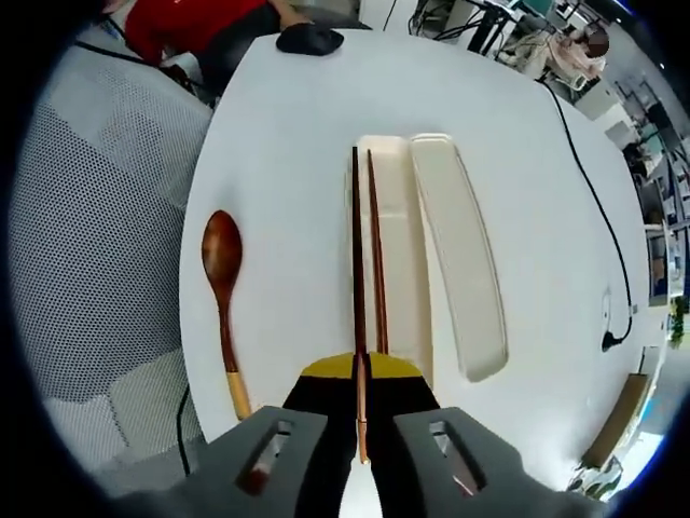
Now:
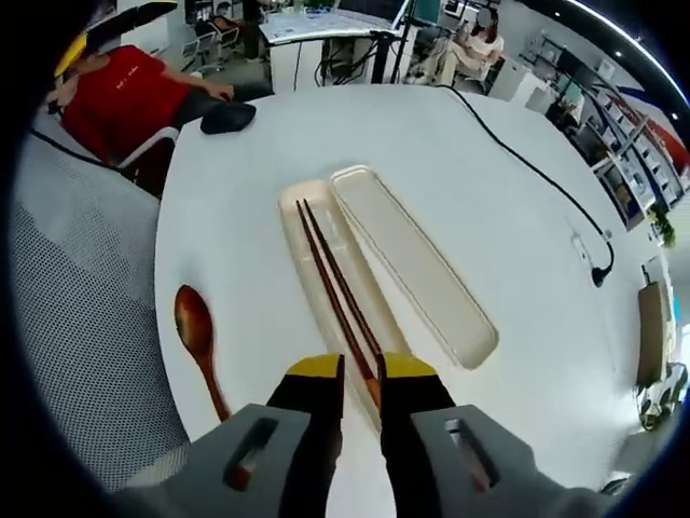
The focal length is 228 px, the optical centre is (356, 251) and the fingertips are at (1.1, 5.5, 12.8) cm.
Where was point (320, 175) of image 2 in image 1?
[400, 131]
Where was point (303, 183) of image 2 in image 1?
[380, 135]
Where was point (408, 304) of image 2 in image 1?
[445, 299]
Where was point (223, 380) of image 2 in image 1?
[237, 322]
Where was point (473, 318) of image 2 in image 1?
[494, 334]
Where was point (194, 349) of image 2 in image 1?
[215, 279]
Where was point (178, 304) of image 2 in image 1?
[209, 229]
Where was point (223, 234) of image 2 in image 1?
[277, 163]
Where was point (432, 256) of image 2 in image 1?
[485, 255]
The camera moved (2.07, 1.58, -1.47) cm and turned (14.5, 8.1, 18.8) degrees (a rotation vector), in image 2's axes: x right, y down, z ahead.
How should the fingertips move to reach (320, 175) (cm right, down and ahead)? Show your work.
In image 1: (400, 131)
Lens distortion: too large to triangulate
Estimated depth ~ 24.3 cm
Right of the camera ~ -4.0 cm
Down from the camera ~ -8.5 cm
Offset = (right, down, depth) - fingertips = (-4.0, -8.5, 24.3) - (1.1, 5.5, 12.8) = (-5.1, -14.0, 11.5) cm
If I closed now, would that point be between the fingertips? no
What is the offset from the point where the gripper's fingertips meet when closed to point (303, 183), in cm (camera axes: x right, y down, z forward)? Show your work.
In image 1: (380, 135)
Lens distortion: too large to triangulate
Estimated depth ~ 20.9 cm
Right of the camera ~ -5.1 cm
Down from the camera ~ -6.5 cm
Offset = (right, down, depth) - fingertips = (-5.1, -6.5, 20.9) - (1.1, 5.5, 12.8) = (-6.2, -12.0, 8.1) cm
If I closed now, would that point be between the fingertips? no
